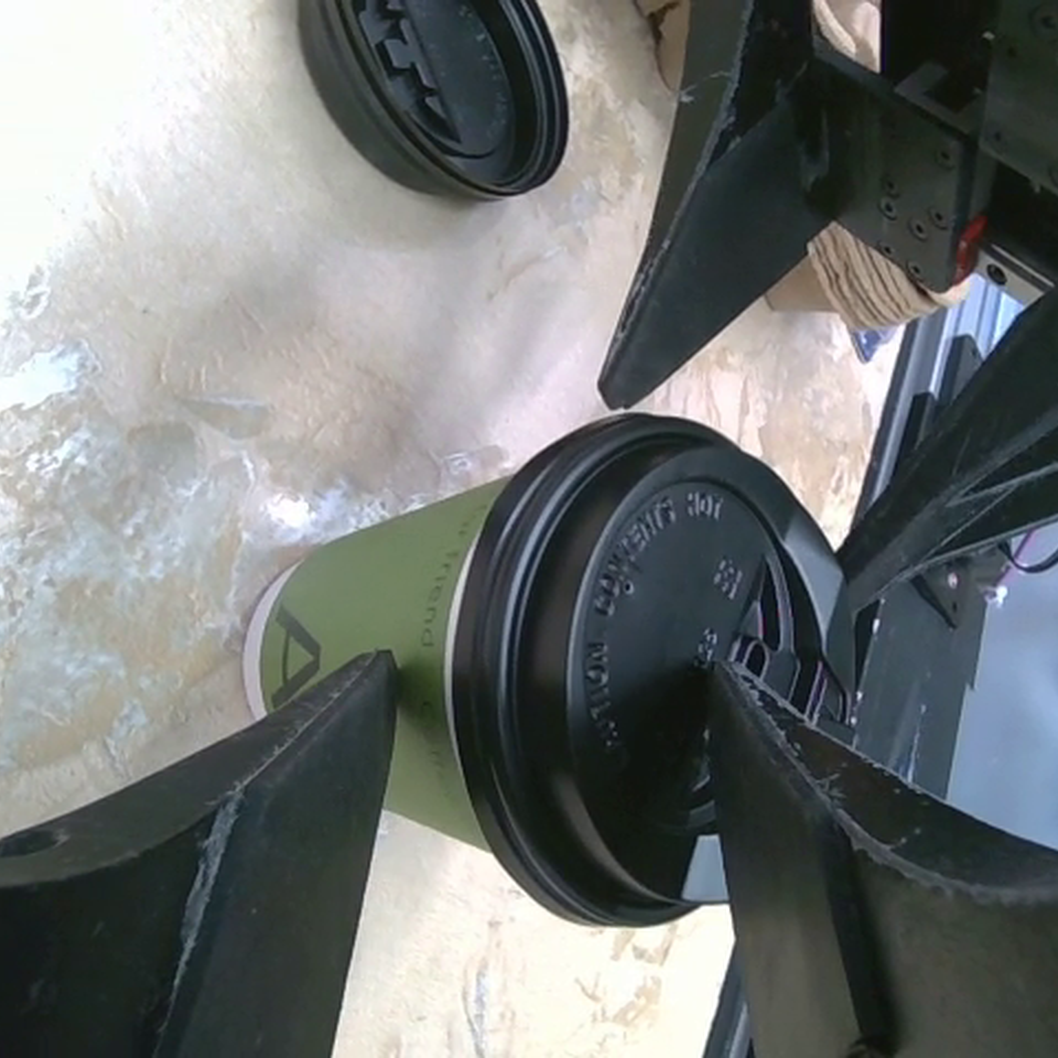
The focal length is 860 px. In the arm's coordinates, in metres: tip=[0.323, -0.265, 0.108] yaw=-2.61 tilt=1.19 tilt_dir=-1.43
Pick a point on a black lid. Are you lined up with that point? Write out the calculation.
Black lid: at (446, 89)
Going straight down, the gripper lands at: (548, 677)
Offset right in the image ≈ 0.029 m, after correcting for the viewing angle (in raw pixels, the point is left of the landing spot)
Offset up in the image ≈ 0.177 m
Image right, in the arm's axes = (cos(yaw), sin(yaw)) = (cos(-2.61), sin(-2.61)) = (-0.862, -0.507)
Image up, in the arm's axes = (-sin(yaw), cos(yaw)) = (0.507, -0.862)
Move = offset right × image right + offset up × image up = 0.029 × (-0.862, -0.507) + 0.177 × (0.507, -0.862) = (0.065, -0.167) m
New position = tip + move = (0.323, -0.265) + (0.065, -0.167) = (0.388, -0.432) m
Distance to move = √(0.065² + (-0.167)²) = 0.179 m
Lined up (within 0.02 m)? 0.179 ≥ 0.02, so no
